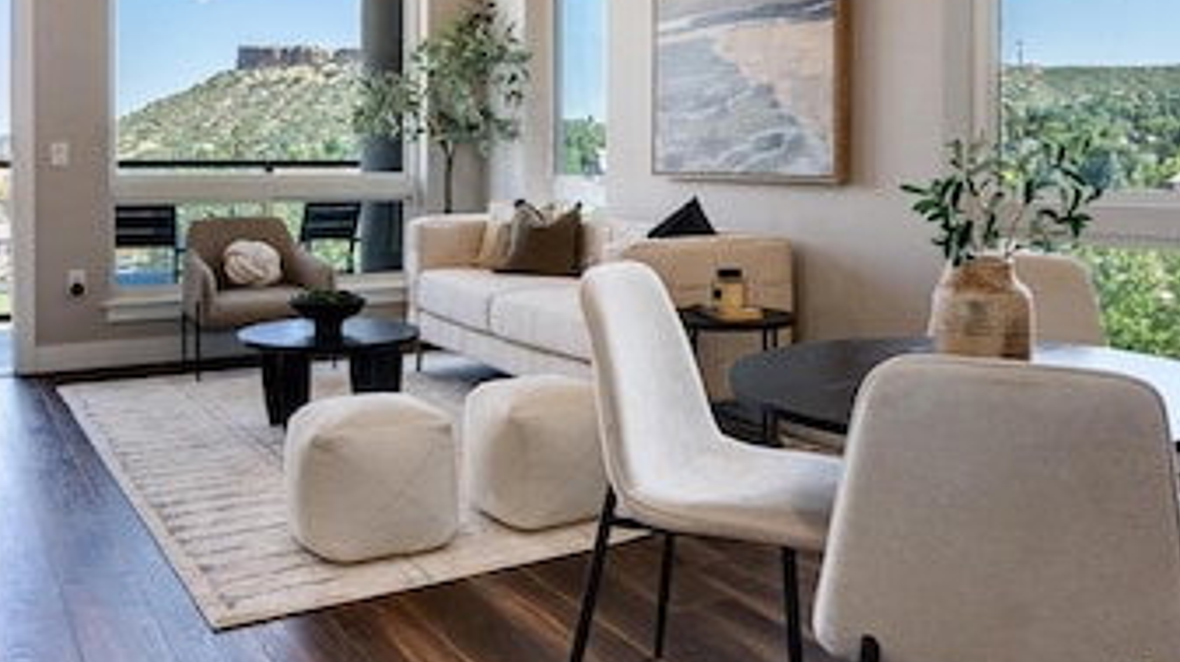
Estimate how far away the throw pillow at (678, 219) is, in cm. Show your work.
Edge pixels: (646, 232), (717, 232)
Actual size ≈ 29.2 cm
Size in pixels = 717 - 646 = 71 px
Focal length ≈ 1120 px
Depth = focal length · actual size / size in pixels = 1120 · 29.2 / 71 = 460.6 cm
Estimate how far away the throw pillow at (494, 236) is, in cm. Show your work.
Edge pixels: (502, 202), (488, 270)
Actual size ≈ 34.8 cm
Size in pixels = √((502 - 488)² + (270 - 202)²) = 69 px
Depth = focal length · actual size / size in pixels = 1120 · 34.8 / 69 = 564.9 cm
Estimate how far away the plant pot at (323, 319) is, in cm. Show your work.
Edge pixels: (291, 302), (364, 302)
Actual size ≈ 28.4 cm
Size in pixels = 364 - 291 = 73 px
Depth = focal length · actual size / size in pixels = 1120 · 28.4 / 73 = 435.7 cm
